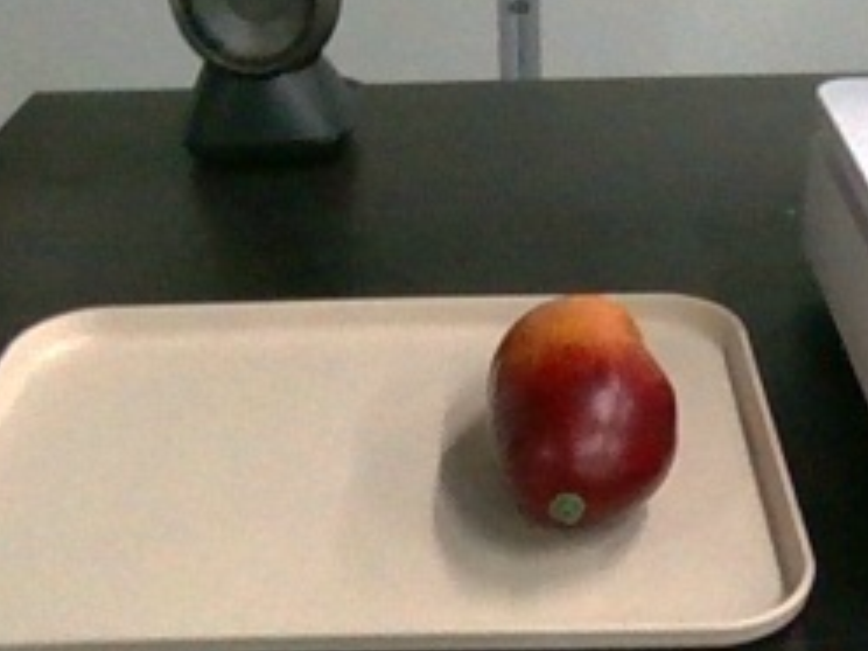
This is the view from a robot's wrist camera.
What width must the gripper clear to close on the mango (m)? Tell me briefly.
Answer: The width of the mango is 0.062 m.
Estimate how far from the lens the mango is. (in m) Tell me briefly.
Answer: The mango lies at roughly 0.455 m from the camera.
